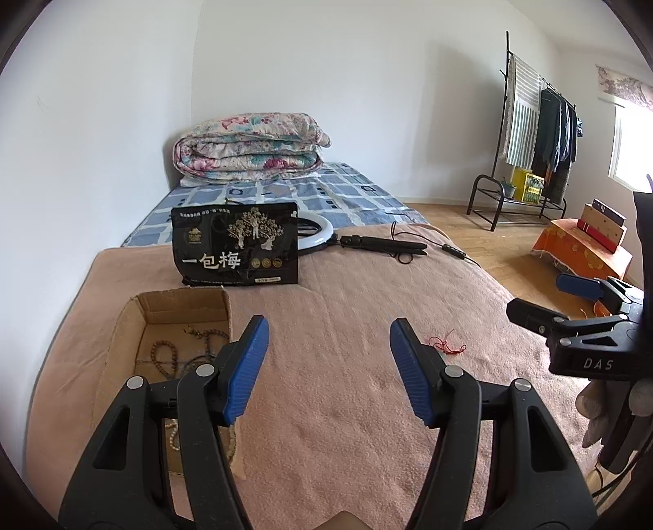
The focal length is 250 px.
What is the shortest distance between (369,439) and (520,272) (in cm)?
145.4

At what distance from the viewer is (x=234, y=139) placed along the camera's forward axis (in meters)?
0.994

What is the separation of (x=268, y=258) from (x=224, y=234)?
0.298 ft

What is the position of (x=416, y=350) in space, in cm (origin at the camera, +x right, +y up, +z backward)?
(3.5, -3.7, -8.9)

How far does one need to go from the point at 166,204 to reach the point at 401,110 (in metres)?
1.627

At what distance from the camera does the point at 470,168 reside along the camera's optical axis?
6.354ft

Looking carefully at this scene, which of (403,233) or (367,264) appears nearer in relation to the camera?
(367,264)

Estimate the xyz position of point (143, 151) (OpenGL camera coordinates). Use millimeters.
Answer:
(-690, 397, -697)

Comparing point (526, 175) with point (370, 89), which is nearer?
point (370, 89)

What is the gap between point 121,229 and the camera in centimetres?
58.5

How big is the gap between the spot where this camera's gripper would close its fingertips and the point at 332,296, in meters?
0.318

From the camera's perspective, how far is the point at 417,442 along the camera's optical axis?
0.721ft

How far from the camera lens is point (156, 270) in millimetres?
463

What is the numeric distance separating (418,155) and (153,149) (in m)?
1.780

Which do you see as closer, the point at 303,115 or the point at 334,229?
the point at 334,229

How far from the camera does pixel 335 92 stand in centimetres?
140.2

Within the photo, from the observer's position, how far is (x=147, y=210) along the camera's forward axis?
30.56 inches

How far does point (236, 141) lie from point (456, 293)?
1.057m

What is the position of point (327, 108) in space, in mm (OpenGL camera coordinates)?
(0, 979, -1451)

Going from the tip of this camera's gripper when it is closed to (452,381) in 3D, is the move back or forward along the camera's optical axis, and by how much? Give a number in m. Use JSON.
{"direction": "back", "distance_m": 0.061}

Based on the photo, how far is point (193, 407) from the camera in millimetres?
58

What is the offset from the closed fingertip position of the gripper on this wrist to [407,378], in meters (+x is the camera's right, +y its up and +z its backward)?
(0.032, -0.014, 0.041)

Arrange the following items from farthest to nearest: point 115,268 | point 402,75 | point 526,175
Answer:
point 526,175 > point 402,75 > point 115,268

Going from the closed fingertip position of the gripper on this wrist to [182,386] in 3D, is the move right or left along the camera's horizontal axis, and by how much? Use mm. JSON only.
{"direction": "left", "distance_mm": 48}

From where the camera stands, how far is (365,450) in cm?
21.5

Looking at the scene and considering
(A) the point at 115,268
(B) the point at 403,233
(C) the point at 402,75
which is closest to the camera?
(A) the point at 115,268

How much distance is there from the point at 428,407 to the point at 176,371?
332mm
